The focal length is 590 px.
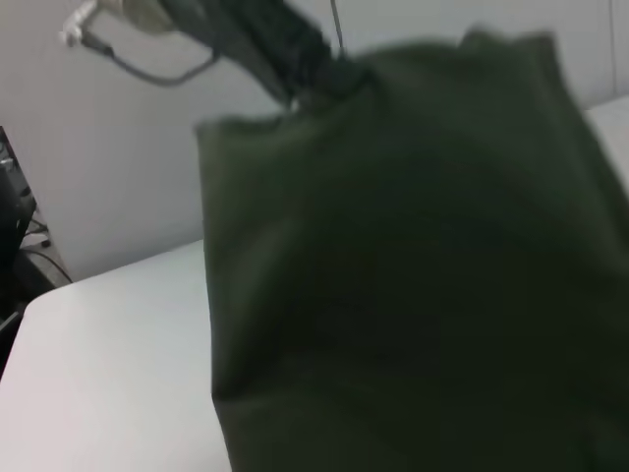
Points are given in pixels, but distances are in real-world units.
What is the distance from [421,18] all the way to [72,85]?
1.403 ft

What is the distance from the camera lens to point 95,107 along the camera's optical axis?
0.68 meters

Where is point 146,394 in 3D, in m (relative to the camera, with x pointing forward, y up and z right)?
(0.444, -0.116, -0.128)

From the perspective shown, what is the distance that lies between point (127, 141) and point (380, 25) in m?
0.34

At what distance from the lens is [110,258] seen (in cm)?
74.4

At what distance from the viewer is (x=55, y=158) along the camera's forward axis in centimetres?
69.0

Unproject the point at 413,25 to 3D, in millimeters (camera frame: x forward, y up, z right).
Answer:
(761, 270, 118)

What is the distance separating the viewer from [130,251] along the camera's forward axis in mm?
747

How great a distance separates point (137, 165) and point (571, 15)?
60.5 centimetres

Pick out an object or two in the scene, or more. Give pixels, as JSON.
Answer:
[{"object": "lifted cloth", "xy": [413, 256]}]

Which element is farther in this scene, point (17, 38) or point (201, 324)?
point (17, 38)

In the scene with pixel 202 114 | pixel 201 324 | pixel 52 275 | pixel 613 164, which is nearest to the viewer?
pixel 201 324

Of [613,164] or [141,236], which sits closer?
[613,164]

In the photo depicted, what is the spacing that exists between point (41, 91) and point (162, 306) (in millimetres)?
286

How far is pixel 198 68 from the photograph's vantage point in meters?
0.70

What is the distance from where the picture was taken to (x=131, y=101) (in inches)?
27.26

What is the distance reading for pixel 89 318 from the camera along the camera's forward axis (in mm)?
598

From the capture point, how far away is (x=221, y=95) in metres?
0.73
